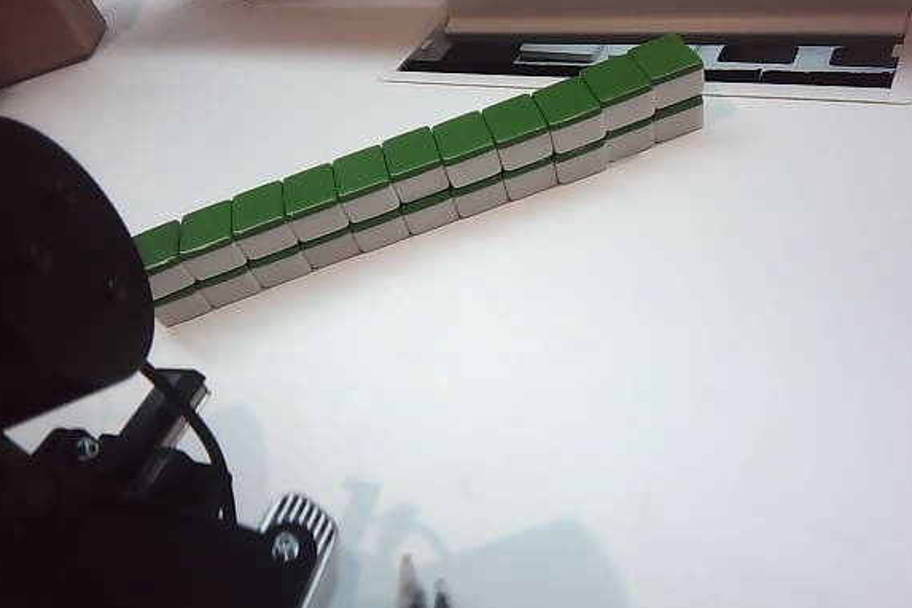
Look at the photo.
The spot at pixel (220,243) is 1.7 inches above the table.
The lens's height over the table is 11.1 inches.
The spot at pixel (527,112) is 1.8 inches above the table.
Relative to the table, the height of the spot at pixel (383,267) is 0.0 inches.
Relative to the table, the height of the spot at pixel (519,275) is 0.0 inches.
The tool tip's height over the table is 7.5 inches.
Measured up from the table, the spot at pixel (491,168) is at 1.1 inches.
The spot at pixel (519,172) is 0.8 inches above the table.
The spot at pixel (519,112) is 1.8 inches above the table.
